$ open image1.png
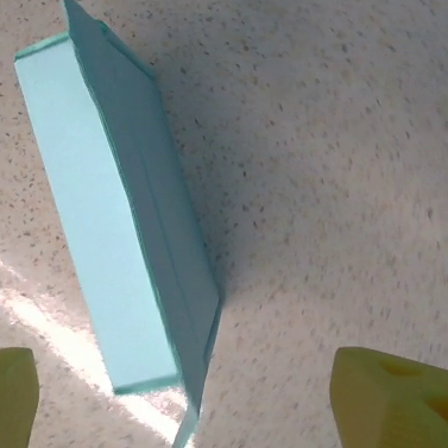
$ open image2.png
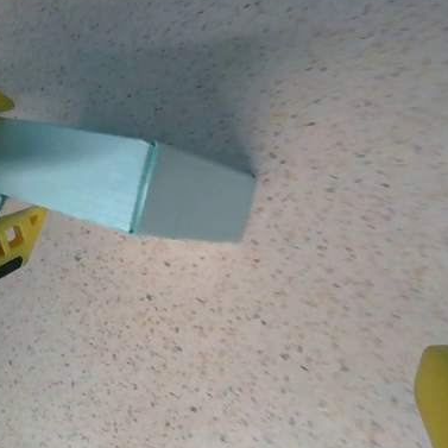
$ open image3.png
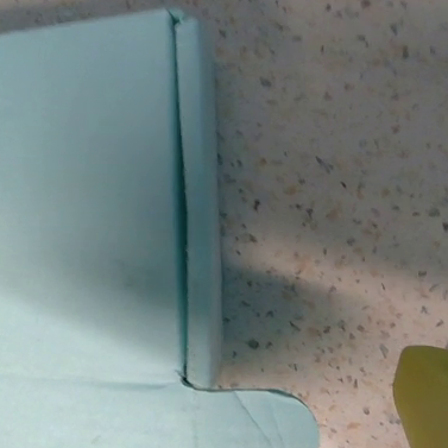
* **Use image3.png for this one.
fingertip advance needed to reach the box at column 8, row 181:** 6 centimeters.
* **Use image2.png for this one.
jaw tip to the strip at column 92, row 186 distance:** 12 centimeters.
